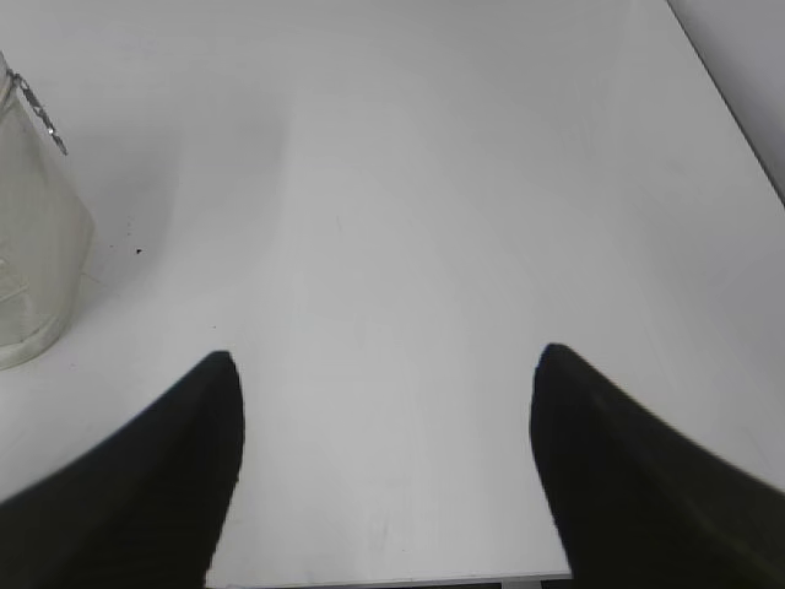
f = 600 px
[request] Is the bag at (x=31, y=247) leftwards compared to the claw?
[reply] yes
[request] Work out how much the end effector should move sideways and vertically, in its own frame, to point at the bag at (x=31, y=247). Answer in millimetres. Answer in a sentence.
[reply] The alignment correction needed for the bag at (x=31, y=247) in the end effector's frame is 193 millimetres left and 53 millimetres down.
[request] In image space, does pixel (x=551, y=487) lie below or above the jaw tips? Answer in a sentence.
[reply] In the shot, pixel (x=551, y=487) is below the jaw tips.
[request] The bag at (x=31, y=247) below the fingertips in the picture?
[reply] No.
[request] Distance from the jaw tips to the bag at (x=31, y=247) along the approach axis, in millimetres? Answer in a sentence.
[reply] The gripper's remaining advance to be level with the bag at (x=31, y=247) is 216 millimetres.
